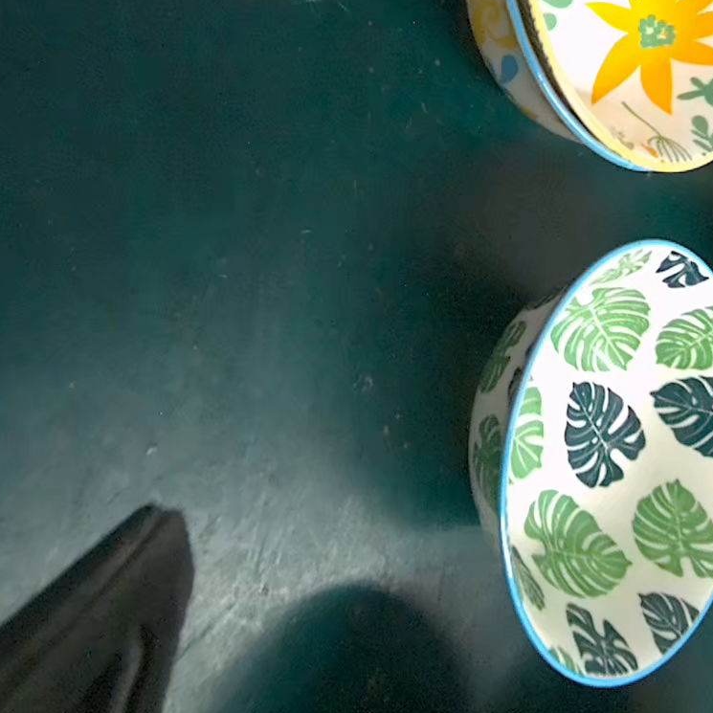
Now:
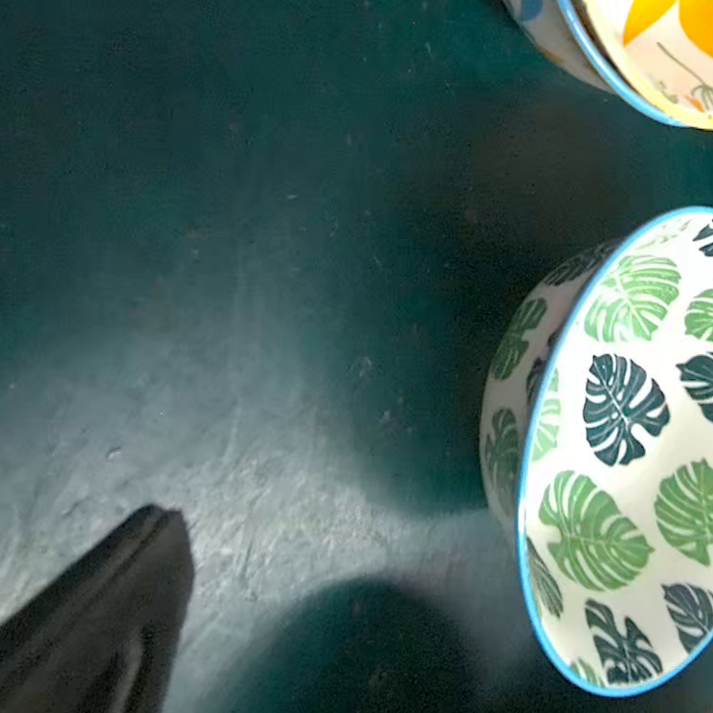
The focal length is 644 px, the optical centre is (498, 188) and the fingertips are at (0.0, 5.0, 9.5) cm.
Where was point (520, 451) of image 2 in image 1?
[502, 450]
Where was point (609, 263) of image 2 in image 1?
[578, 286]
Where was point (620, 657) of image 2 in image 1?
[598, 652]
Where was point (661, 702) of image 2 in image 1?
out of view
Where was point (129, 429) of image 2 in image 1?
[164, 429]
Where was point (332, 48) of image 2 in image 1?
[342, 106]
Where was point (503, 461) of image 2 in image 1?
[488, 461]
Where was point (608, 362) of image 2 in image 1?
[586, 389]
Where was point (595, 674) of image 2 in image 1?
[574, 663]
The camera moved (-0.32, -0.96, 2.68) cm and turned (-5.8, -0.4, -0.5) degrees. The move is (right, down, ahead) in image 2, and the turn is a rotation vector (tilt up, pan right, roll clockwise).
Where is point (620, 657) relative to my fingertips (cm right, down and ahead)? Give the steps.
Same point in image 1: (598, 652)
Lens distortion: small
Without the rotation = (598, 652) rotated by (5.8, 0.4, 0.5) degrees = (593, 561)
Disparity in y = 561 - 657 = -96 px
Pixels from centre = 561 - 188 = 373 px
Depth = (focal length · move down - pixels from centre · move ahead) / disparity = (644 · (-0.96) - 373 · 2.68) / (-96) = (-618.24 - 999.64) / (-96) = -1617.88 / (-96) = 16.9 cm
Right of the camera ≈ 3.2 cm
Down from the camera ≈ 11.6 cm
From the fingertips = (right, down, depth) - fingertips = (3.2, 11.6, 16.9) - (0.0, 5.0, 9.5) = (3.2, 6.6, 7.4) cm
Between the fingers? no
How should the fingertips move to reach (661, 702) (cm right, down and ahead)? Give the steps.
Same point in image 1: out of view, so can't triangulate
Depth by eye ≈ 26.2 cm
Right of the camera ≈ 6.7 cm
Down from the camera ≈ 19.7 cm
From the fingertips = (right, down, depth) - fingertips = (6.7, 19.7, 26.2) - (0.0, 5.0, 9.5) = (6.7, 14.7, 16.7) cm
Between the fingers? no
